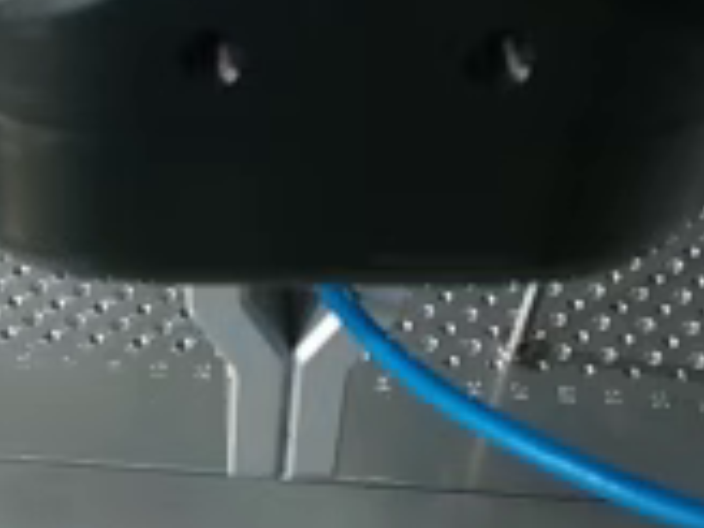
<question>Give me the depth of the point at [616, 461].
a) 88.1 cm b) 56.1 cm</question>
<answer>b</answer>
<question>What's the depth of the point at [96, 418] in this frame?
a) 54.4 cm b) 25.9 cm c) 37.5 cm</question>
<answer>a</answer>
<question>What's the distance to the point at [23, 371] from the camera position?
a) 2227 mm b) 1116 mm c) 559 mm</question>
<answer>c</answer>
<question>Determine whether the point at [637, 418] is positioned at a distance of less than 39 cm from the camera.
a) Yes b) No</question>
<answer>b</answer>
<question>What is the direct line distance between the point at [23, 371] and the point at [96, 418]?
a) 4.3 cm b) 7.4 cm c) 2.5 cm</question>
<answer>a</answer>
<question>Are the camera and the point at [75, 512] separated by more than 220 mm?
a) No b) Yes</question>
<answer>b</answer>
